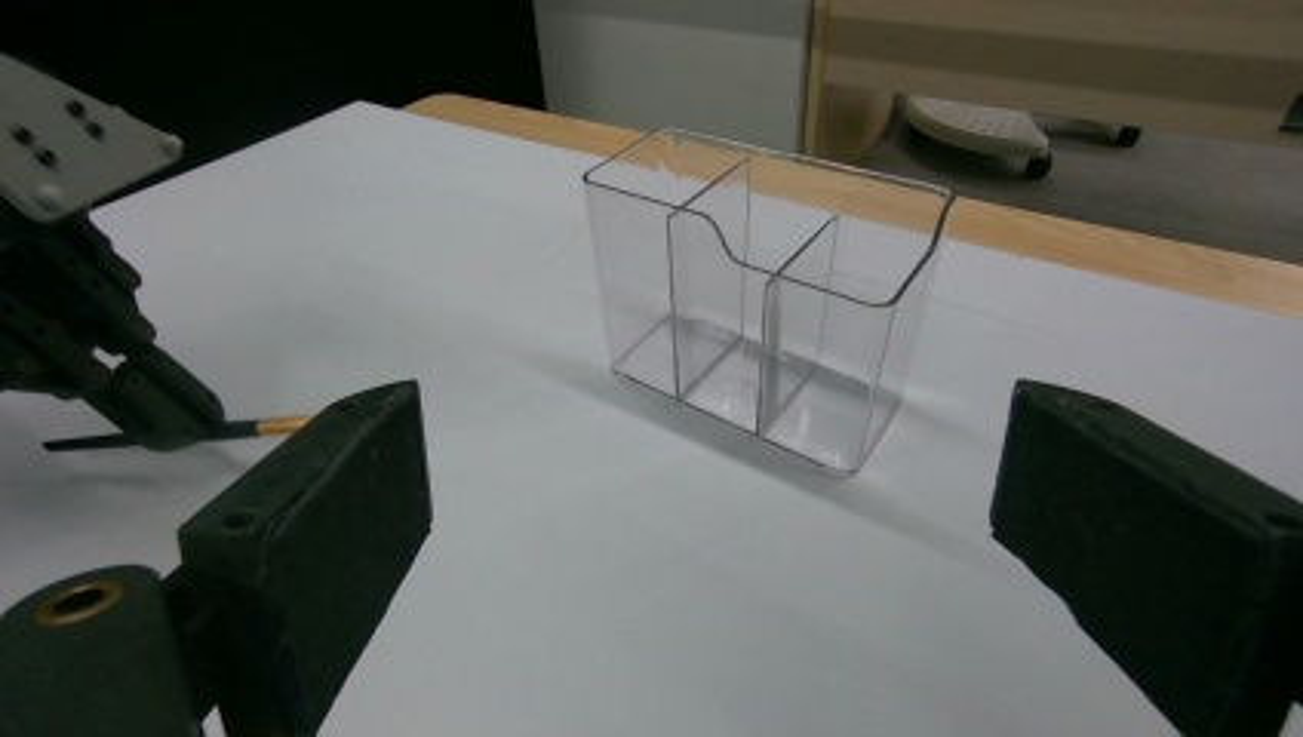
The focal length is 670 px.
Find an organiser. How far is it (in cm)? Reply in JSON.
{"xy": [760, 290], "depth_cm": 23.4}
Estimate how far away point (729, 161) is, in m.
0.280
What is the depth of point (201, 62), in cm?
119.8
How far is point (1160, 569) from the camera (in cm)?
7.2
